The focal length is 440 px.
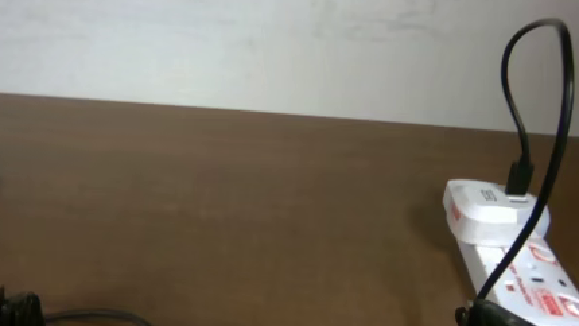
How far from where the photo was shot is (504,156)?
56.3 centimetres

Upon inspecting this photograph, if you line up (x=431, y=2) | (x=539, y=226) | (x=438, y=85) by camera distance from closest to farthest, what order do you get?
(x=539, y=226), (x=431, y=2), (x=438, y=85)

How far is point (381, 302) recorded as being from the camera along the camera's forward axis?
33.3 cm

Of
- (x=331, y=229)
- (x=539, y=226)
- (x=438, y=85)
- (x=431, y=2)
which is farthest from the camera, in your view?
(x=438, y=85)

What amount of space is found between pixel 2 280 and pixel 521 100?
634 millimetres

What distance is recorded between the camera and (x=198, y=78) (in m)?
0.619

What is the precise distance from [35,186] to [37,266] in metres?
0.127

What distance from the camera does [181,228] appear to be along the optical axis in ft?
1.283

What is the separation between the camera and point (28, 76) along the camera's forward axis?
62.8 cm

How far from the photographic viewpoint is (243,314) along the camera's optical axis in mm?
313

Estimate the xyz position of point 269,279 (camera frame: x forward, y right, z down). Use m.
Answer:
(0.344, -0.016, 0.091)

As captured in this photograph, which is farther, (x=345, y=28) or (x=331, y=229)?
(x=345, y=28)

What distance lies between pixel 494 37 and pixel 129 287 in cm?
52.2

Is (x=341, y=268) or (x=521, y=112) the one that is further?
(x=521, y=112)

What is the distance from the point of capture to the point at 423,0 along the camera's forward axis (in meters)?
0.556

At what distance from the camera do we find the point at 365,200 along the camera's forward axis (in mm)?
454

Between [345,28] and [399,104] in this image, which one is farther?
[399,104]

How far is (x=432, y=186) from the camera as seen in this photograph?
0.488 metres

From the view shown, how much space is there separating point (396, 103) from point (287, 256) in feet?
1.104

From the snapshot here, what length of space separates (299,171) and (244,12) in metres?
0.234

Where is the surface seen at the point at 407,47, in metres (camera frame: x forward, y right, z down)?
(0.585, 0.154, -0.152)

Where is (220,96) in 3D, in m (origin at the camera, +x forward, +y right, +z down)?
(0.631, -0.102, -0.097)

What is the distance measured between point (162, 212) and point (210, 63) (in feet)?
0.895
